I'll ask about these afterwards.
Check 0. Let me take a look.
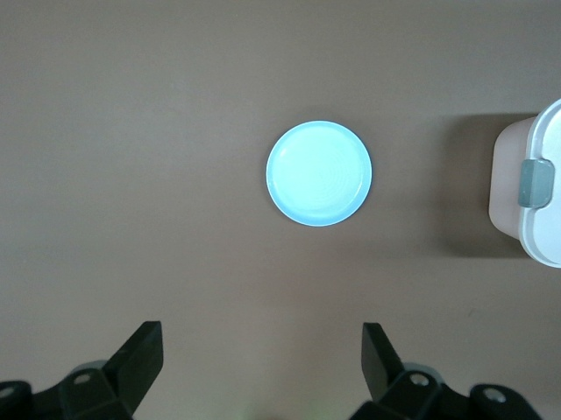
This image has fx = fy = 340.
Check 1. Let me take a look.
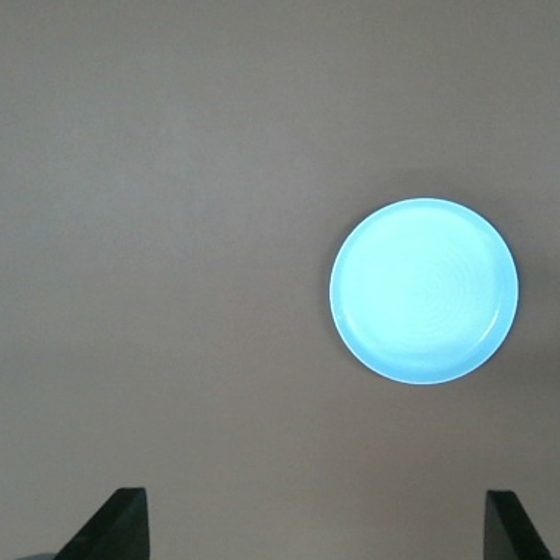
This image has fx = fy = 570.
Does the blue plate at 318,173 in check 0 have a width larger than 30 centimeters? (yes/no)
No
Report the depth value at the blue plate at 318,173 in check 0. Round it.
61 centimeters
